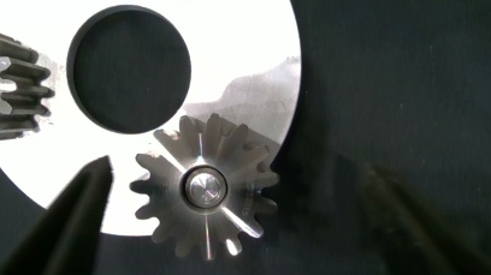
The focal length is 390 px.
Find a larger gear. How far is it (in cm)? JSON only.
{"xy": [202, 189], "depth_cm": 11.9}
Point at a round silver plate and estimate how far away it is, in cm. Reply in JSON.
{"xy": [40, 4], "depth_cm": 15.1}
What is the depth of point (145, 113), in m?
0.165
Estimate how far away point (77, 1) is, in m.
0.152
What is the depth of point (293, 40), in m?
0.148
